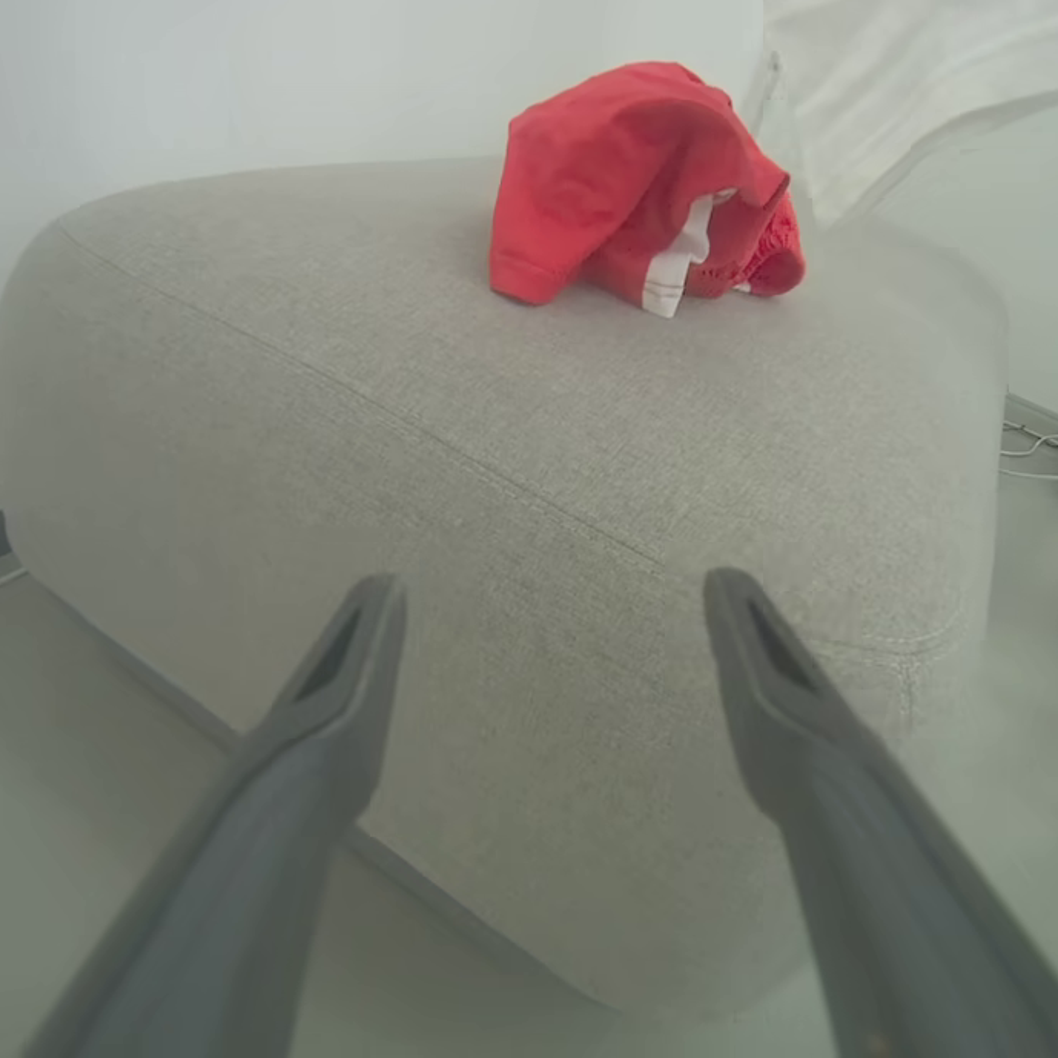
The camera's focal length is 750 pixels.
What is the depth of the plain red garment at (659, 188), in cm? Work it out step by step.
Physical span ~ 14.5 cm
Edge pixels: (498, 188), (788, 188)
Span in the image = 788 - 498 = 290 px
Depth = focal length * physical span / span in the image = 750 * 14.5 / 290 = 37.5 cm
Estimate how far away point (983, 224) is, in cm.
134.1
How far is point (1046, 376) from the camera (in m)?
1.405
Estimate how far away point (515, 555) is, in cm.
29.5
